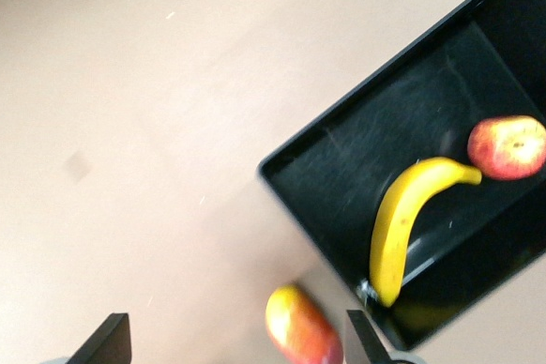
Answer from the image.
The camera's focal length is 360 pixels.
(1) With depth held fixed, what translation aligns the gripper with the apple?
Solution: 10.6 inches to the right, 3.1 inches up
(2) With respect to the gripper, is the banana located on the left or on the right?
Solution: right
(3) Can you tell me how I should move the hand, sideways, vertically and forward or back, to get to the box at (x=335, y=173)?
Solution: 3.9 inches to the right, 1.9 inches up, 11.3 inches forward
